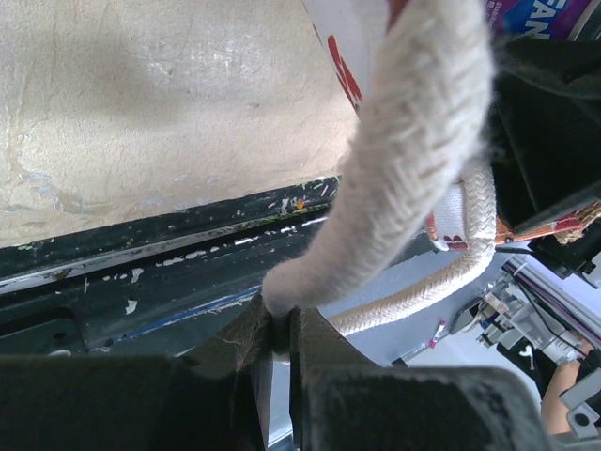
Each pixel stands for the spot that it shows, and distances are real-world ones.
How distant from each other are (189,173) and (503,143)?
156 millimetres

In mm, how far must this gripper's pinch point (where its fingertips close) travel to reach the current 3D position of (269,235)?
133

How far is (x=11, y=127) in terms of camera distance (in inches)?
5.66

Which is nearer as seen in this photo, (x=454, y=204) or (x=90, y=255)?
(x=454, y=204)

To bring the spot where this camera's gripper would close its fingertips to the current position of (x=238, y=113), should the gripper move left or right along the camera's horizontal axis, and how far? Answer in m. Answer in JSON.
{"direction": "left", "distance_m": 0.028}

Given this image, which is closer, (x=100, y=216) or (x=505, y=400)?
(x=505, y=400)

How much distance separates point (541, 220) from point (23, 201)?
8.21 inches

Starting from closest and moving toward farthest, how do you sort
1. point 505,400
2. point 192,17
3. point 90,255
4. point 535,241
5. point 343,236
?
1. point 505,400
2. point 343,236
3. point 192,17
4. point 90,255
5. point 535,241

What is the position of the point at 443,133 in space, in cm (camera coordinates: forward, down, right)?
(8.1, -2.1, 3.1)

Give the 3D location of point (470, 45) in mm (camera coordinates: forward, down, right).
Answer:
(76, -39, 35)

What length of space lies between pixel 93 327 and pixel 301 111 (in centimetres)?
19.4

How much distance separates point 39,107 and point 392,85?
0.466ft

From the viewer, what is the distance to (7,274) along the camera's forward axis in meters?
0.191

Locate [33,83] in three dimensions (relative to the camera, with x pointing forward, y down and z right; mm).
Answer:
(138, -56, -104)

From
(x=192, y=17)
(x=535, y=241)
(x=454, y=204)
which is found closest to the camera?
(x=454, y=204)

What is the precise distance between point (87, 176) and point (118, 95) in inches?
1.70

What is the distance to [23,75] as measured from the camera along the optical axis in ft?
0.443

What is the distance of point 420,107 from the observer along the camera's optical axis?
79 millimetres

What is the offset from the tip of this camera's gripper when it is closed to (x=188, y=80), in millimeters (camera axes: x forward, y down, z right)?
(22, -94, -47)

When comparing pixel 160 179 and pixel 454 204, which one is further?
pixel 160 179

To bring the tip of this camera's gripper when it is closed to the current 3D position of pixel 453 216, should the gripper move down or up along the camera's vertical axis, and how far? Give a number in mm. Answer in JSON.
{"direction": "up", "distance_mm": 29}

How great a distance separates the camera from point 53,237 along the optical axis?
185 millimetres

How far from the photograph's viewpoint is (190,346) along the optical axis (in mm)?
306

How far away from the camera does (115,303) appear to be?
0.775ft

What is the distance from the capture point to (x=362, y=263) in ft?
0.330

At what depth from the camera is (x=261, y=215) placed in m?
0.270

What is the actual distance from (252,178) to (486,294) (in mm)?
766
